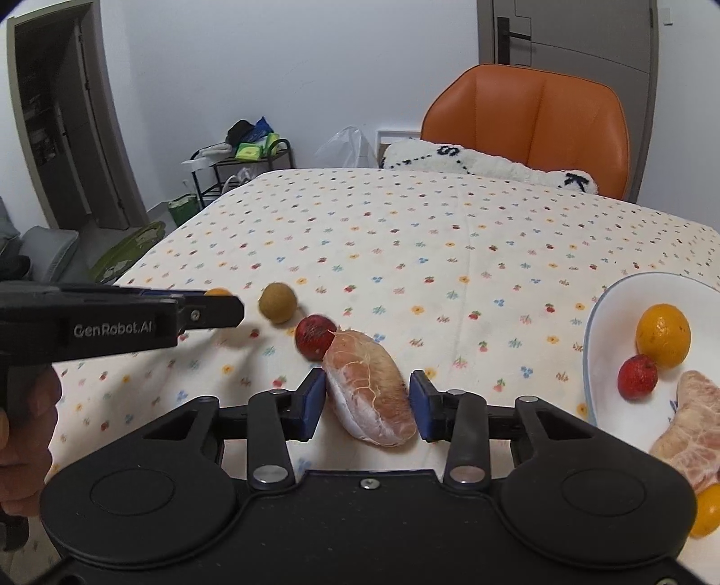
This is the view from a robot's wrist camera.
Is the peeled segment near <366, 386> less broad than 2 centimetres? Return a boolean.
False
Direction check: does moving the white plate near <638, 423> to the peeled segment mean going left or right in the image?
Left
